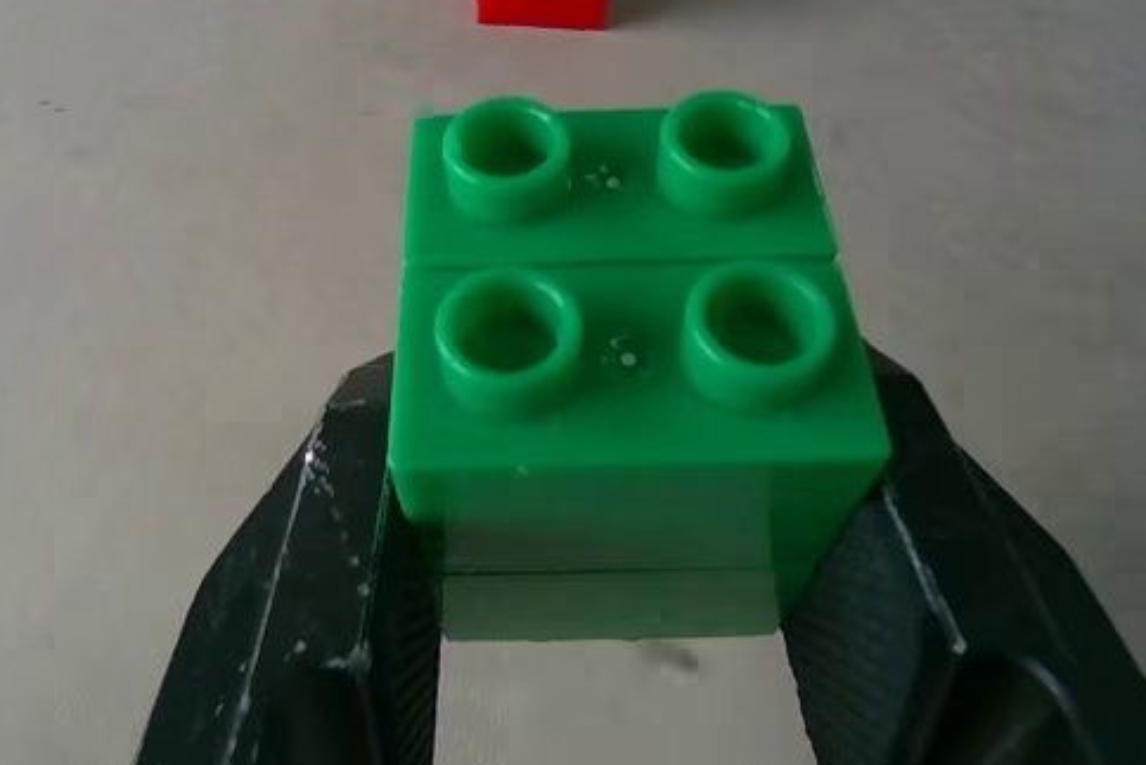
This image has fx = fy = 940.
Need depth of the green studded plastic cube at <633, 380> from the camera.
6.6 cm.
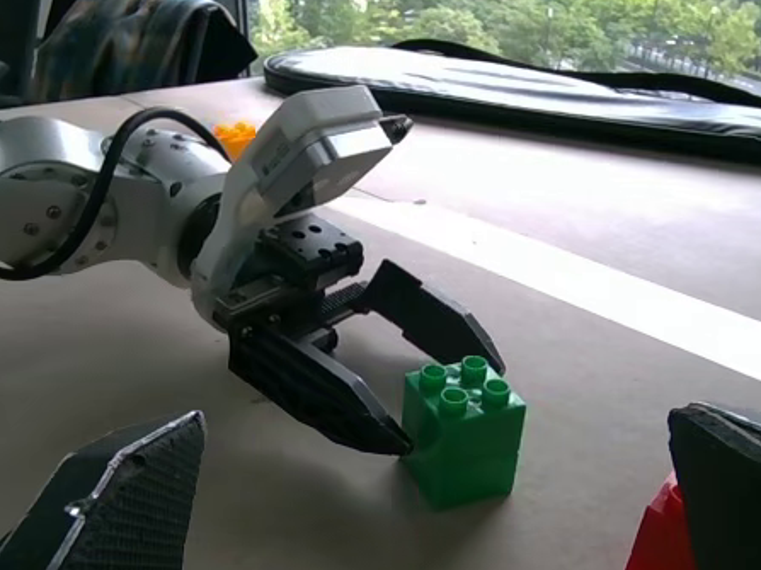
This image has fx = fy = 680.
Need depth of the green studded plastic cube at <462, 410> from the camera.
21.8 cm.
